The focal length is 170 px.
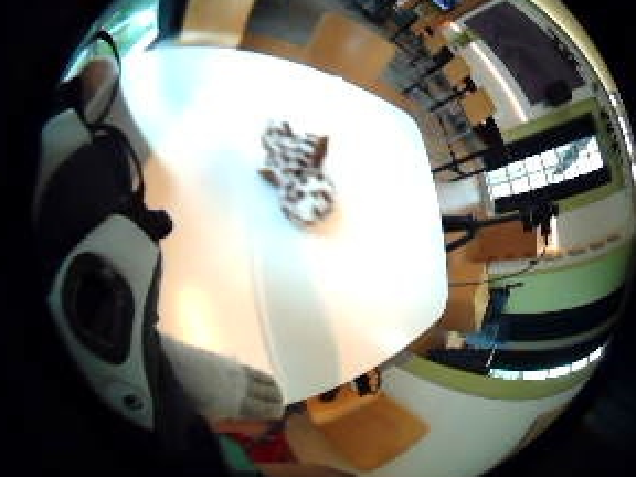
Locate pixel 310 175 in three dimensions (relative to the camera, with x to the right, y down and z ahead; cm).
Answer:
(-1.2, -8.8, 22.3)

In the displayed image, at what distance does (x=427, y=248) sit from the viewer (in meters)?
0.401

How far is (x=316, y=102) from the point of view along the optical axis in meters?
0.314

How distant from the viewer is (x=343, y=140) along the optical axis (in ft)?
1.084

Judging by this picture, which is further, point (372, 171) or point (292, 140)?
point (372, 171)

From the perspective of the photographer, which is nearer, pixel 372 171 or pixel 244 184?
pixel 244 184

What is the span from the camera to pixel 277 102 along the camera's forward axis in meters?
0.276

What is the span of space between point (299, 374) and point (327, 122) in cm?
50.5

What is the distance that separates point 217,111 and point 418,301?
24.14 inches

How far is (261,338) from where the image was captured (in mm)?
232

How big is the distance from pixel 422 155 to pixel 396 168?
0.622 feet

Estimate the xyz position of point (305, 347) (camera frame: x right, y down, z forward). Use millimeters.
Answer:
(-23, 187, 256)

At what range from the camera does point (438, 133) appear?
154.7 centimetres

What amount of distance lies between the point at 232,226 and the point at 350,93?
0.464 metres

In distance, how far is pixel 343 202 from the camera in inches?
12.39

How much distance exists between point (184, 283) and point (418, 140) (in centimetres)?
73.6

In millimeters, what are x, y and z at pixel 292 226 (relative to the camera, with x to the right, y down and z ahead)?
(-42, -20, 272)

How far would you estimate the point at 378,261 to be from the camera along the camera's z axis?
33.2 cm

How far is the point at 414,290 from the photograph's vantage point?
0.364m

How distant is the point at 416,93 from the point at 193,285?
2.700m
